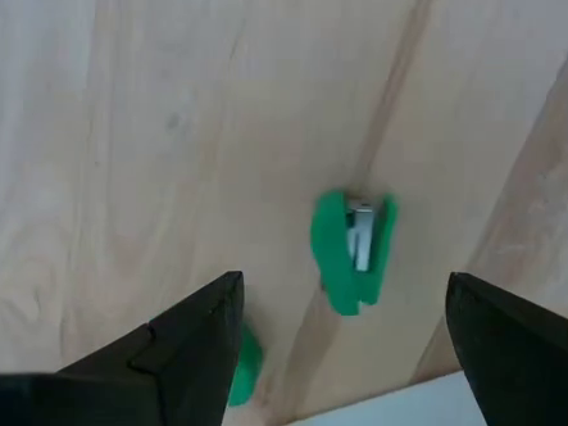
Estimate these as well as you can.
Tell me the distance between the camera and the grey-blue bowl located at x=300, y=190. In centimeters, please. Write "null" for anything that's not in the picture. null
Tell me the distance from the viewpoint to the wooden worktop located at x=82, y=130. In centimeters, please. Write "null" for anything that's not in the picture. 14.5 centimeters
From the camera, how far is the spot at x=440, y=207? In centimeters, please. 13.5 centimeters
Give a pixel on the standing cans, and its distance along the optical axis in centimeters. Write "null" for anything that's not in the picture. null
